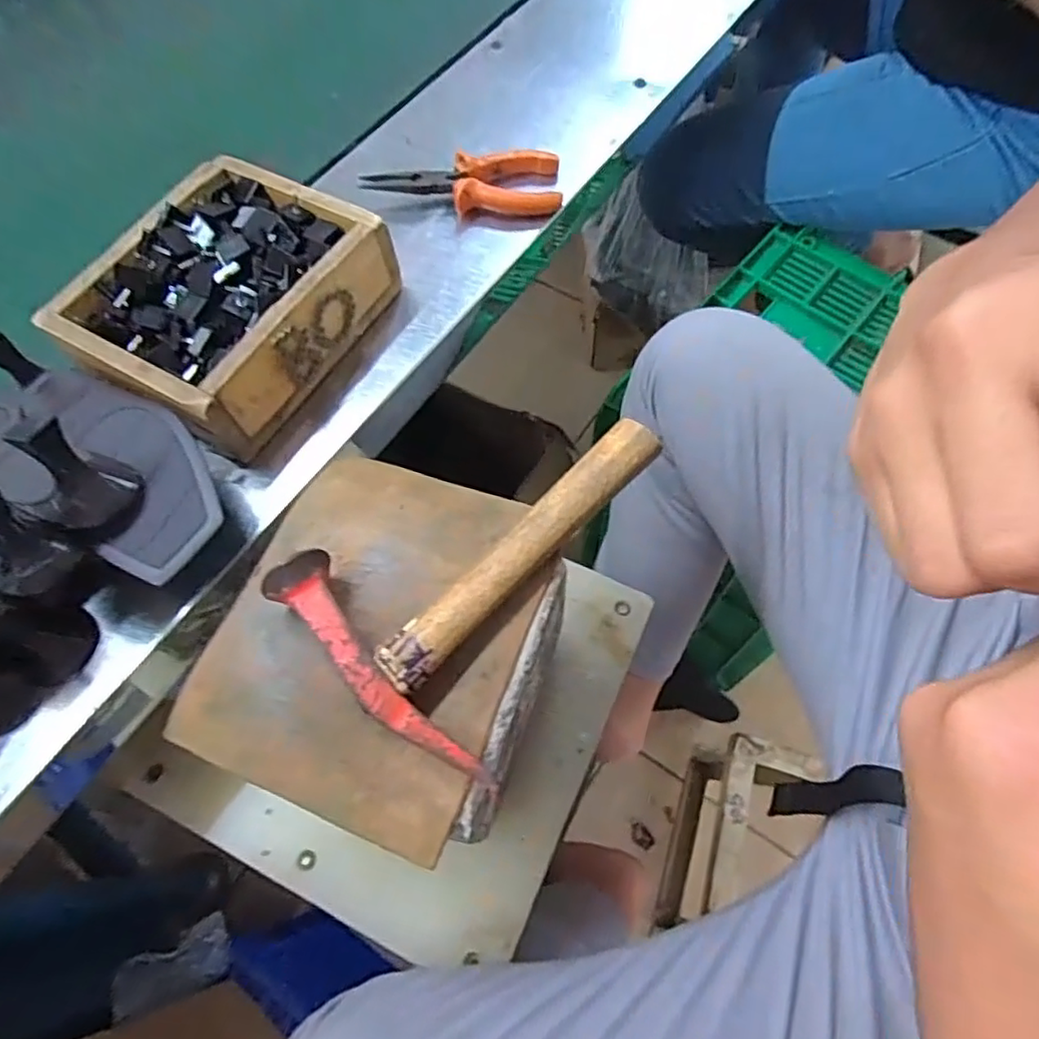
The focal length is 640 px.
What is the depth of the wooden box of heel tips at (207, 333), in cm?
44.3
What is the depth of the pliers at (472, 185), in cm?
51.8
